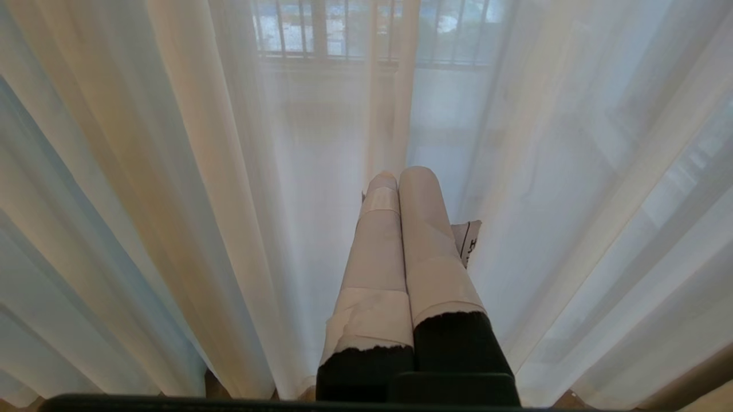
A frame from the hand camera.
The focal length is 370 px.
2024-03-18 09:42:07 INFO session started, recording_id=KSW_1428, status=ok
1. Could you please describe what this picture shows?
The picture shows two pale-wrapped gripper fingers with dark bases in front of sheer, whitish curtains, with a window and a railing faintly visible behind them.
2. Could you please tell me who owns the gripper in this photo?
I'm sorry, but I can't tell who owns the gripper from the photo.
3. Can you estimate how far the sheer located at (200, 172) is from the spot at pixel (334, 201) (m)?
approx. 0.187 metres
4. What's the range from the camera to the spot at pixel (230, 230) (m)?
approx. 0.538 metres
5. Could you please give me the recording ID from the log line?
It is KSW_1428.
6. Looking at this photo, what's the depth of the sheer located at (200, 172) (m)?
approx. 0.458 metres
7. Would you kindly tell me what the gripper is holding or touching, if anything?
I can't see anything clearly held between the fingers, though a small flat piece with dark markings shows beside them and may be in contact.
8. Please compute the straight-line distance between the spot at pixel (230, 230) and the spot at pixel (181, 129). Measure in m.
approx. 0.172 metres
